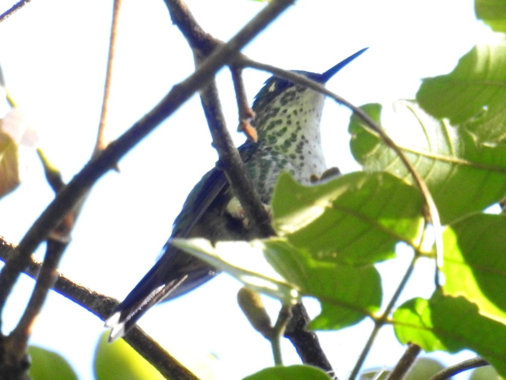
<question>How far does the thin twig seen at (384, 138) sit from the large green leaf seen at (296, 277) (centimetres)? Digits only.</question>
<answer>4.3</answer>
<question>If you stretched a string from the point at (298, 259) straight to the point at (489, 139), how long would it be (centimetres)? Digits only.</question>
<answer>6.3</answer>
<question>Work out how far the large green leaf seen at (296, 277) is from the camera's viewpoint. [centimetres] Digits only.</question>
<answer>27.1</answer>
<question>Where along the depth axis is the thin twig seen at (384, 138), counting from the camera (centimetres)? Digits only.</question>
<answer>27.5</answer>
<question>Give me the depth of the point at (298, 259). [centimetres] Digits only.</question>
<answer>27.0</answer>
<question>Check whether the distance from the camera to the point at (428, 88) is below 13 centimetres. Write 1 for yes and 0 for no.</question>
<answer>0</answer>
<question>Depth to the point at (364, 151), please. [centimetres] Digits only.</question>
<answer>28.9</answer>
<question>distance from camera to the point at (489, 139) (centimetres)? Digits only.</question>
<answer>28.6</answer>
